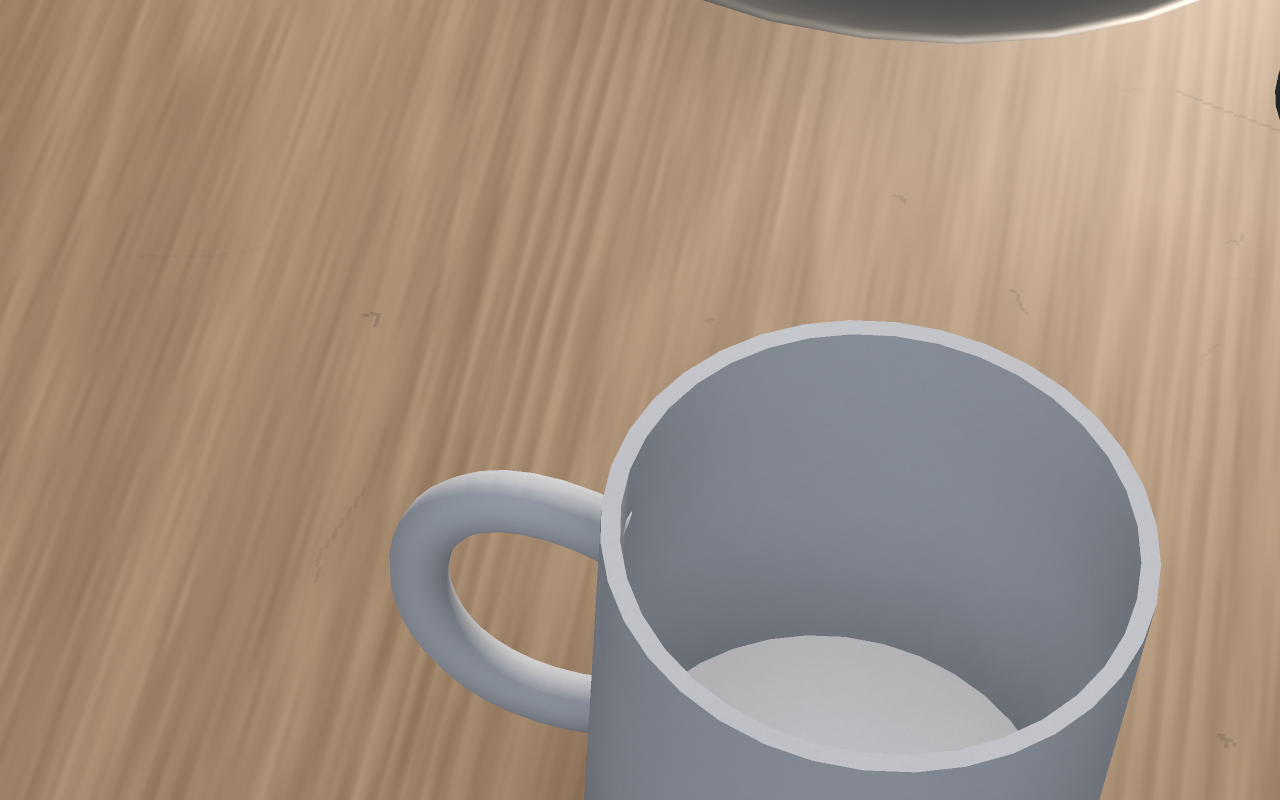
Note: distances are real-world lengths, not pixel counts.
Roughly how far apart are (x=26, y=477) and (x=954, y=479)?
179 millimetres

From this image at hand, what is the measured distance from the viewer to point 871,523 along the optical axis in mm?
555

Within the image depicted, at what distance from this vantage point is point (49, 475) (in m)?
0.60

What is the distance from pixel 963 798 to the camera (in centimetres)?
47.2

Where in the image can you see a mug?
(827, 579)

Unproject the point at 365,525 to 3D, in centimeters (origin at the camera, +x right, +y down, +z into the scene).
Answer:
(-5.1, 2.3, 59.8)

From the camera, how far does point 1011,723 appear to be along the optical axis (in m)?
0.57

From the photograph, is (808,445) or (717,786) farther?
(808,445)

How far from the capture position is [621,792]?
20.11 inches

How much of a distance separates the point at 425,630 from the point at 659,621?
0.139 feet

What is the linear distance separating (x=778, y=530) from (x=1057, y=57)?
0.17 m

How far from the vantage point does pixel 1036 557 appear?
21.15 inches

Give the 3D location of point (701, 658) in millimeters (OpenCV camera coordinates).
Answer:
(11, 46, 576)

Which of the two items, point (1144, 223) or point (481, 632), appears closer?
point (481, 632)

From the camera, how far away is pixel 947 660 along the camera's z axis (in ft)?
1.89

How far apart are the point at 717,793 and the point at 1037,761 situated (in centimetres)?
4.8

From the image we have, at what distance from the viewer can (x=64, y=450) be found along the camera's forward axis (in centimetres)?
60.6

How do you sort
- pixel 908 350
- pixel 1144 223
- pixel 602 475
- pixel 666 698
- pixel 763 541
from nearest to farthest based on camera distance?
pixel 666 698 < pixel 908 350 < pixel 763 541 < pixel 602 475 < pixel 1144 223
